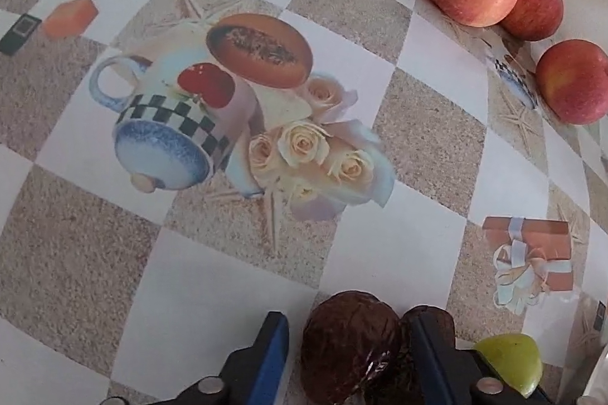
To bring the green fruit @ [514, 354] into the middle of the view after focusing on the dark brown wrinkled fruit @ [354, 334], should I tell the operator to pan right or left?
Right

The arm must reach the green fruit @ [514, 354], starting from the dark brown wrinkled fruit @ [354, 334]; which direction across the image is that, left or right?
Right

